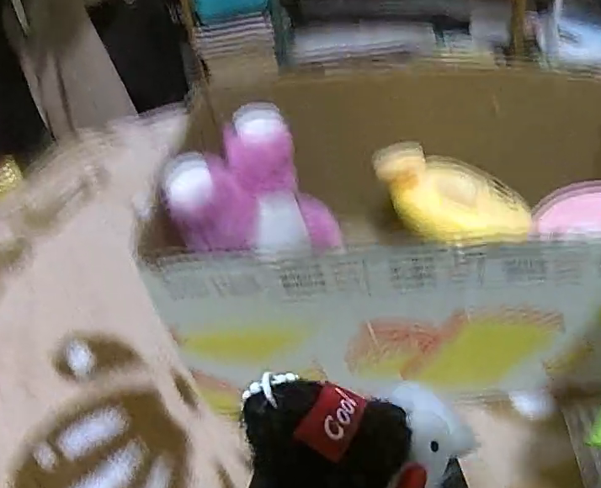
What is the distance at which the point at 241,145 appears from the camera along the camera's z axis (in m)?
0.22

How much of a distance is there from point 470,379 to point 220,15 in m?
0.97

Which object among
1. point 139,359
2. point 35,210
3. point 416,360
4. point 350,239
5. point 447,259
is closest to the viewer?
point 447,259

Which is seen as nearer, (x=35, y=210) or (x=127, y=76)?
(x=35, y=210)

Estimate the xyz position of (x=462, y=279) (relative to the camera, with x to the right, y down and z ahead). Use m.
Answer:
(0.058, 0.012, 0.180)

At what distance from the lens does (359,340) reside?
0.21m

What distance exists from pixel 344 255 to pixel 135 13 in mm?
1134

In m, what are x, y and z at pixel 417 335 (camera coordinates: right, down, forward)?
(0.047, 0.036, 0.203)

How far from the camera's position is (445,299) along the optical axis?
0.616ft

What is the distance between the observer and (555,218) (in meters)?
0.23

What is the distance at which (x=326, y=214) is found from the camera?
0.886 ft

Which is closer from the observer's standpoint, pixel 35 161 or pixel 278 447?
pixel 278 447

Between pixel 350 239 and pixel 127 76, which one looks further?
pixel 127 76

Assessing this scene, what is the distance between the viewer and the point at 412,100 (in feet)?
0.94

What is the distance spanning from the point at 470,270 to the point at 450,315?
0.03 metres

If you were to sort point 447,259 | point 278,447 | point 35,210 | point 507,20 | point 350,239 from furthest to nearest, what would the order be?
1. point 507,20
2. point 35,210
3. point 350,239
4. point 447,259
5. point 278,447

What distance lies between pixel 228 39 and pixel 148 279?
95.2cm

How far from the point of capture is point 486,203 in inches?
9.92

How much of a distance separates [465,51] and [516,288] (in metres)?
0.97

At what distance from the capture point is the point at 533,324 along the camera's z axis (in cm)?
19.6

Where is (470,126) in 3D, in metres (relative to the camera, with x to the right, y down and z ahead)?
(0.098, -0.072, 0.292)

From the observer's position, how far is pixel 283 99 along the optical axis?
28.9cm

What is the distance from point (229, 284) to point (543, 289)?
0.12 m
